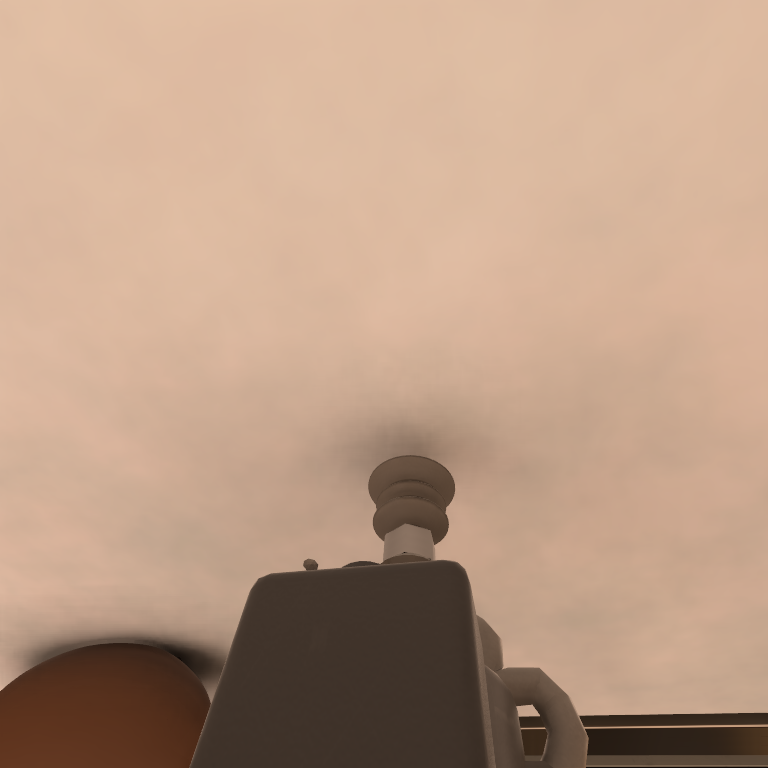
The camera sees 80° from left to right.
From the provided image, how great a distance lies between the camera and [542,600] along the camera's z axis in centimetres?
18.8

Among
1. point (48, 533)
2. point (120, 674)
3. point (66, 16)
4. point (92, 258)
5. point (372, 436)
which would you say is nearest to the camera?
point (66, 16)

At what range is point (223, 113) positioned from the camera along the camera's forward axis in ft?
0.332

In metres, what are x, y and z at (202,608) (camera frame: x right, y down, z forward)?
(-0.083, 0.102, 0.209)

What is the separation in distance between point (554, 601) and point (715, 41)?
0.607 feet

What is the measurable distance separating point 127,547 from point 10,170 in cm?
14.3

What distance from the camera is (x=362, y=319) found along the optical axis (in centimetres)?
12.6

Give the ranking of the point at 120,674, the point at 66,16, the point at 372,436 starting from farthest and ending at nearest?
the point at 120,674 → the point at 372,436 → the point at 66,16

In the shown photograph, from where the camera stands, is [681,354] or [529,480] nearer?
[681,354]

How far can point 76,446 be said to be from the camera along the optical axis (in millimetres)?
159

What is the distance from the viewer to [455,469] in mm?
153

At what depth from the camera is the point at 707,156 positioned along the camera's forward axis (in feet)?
0.326

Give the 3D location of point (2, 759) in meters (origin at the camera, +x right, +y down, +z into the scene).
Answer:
(-0.162, 0.159, 0.194)

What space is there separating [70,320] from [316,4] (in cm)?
10.4

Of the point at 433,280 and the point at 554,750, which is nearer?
the point at 554,750

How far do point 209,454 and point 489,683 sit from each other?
0.378 ft

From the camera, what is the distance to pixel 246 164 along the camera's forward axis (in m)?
0.107

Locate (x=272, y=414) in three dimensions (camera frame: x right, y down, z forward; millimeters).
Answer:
(-35, 10, 146)

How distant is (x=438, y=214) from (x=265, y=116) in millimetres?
44

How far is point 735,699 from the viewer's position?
22.0 cm

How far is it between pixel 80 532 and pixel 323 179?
0.563 ft

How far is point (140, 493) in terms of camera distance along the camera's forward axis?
17.0cm

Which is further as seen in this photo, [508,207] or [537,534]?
[537,534]
